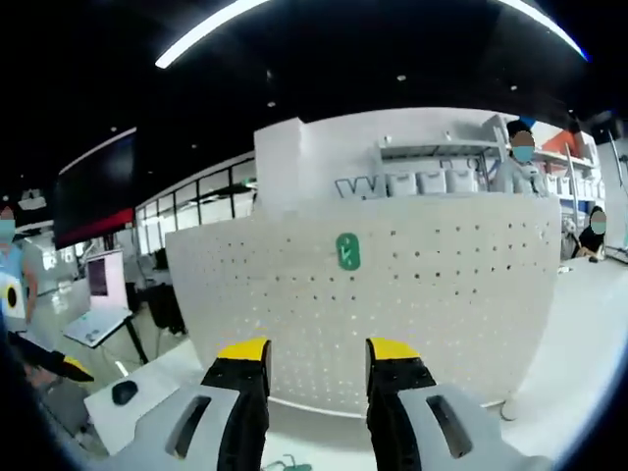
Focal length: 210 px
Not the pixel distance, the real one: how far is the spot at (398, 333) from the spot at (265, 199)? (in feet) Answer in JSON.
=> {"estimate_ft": 9.0}
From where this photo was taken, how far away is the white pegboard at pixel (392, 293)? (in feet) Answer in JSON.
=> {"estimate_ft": 0.8}
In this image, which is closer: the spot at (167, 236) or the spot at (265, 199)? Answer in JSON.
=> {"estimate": "spot at (167, 236)"}
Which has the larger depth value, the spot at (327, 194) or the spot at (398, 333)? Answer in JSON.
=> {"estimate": "spot at (327, 194)"}
